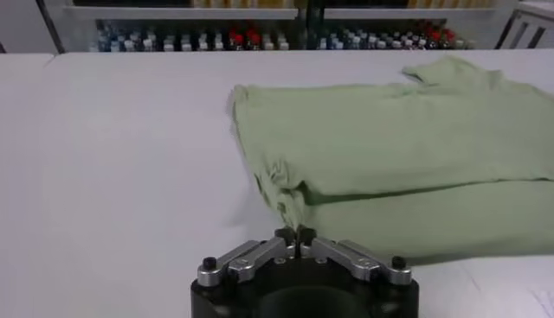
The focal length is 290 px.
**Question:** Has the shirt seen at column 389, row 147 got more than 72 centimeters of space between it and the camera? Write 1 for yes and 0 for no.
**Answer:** 0

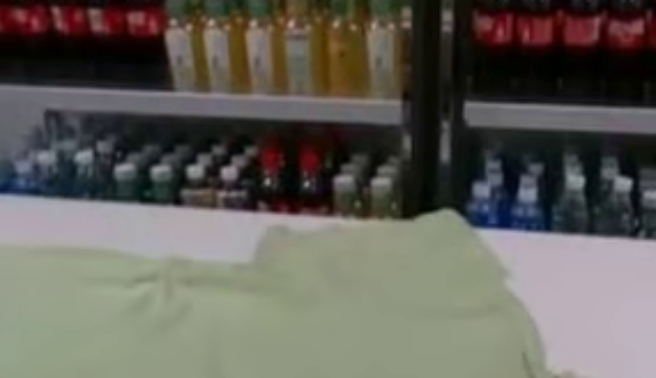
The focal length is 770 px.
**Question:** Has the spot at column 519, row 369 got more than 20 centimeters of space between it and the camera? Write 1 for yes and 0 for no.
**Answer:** 1

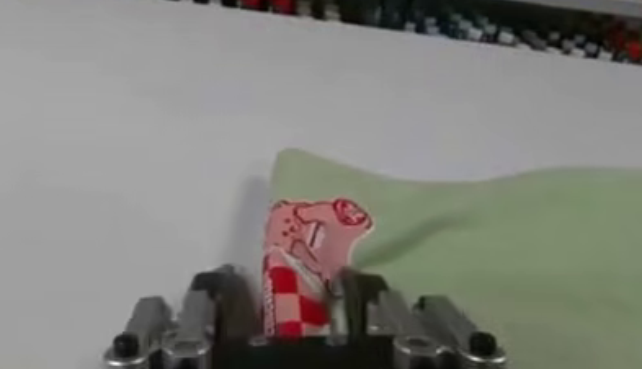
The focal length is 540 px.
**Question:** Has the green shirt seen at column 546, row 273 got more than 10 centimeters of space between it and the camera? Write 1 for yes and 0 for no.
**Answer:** 1

